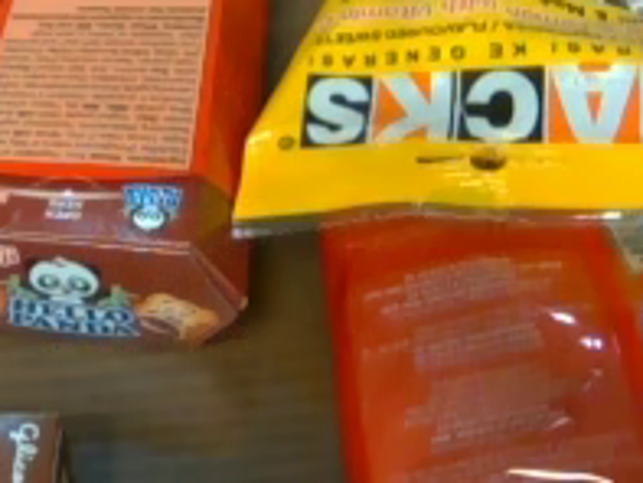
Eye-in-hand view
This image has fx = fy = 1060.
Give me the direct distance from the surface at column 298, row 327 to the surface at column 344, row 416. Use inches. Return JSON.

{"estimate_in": 1.4}

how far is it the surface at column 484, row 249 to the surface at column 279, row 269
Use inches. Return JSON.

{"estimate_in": 2.2}

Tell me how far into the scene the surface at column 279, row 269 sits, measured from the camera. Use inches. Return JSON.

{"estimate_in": 10.7}

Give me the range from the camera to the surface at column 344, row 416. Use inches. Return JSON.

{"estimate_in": 9.2}

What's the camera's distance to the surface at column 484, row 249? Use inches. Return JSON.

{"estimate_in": 9.3}

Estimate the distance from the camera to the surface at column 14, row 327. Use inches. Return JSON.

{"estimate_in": 9.9}

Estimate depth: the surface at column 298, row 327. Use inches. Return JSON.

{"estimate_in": 10.4}

